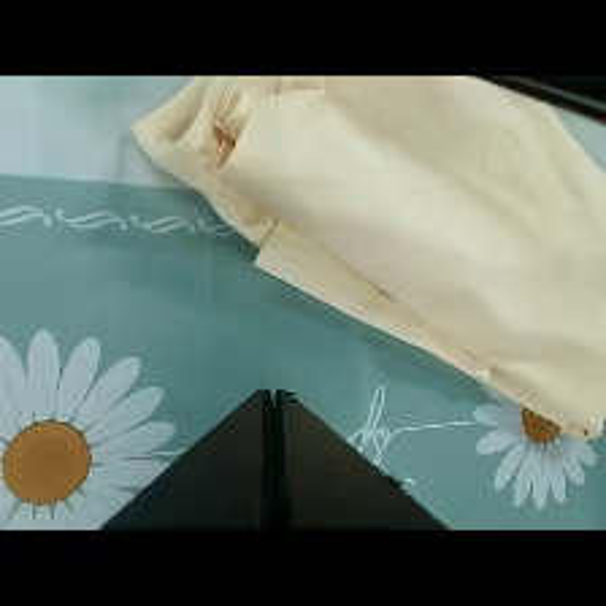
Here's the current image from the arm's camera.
[INFO] nearest to cam (the point at (93, 142)|the point at (523, 393)): the point at (93, 142)
[INFO] farther from viewpoint the point at (574, 358) vs the point at (331, 407): the point at (574, 358)
[INFO] the point at (547, 312) depth value: 0.41 meters
[INFO] camera range to the point at (282, 160): 0.32 meters
[INFO] point-to-point distance the point at (547, 312)–the point at (320, 250): 0.16 meters
[INFO] camera range to the point at (320, 250): 0.36 meters
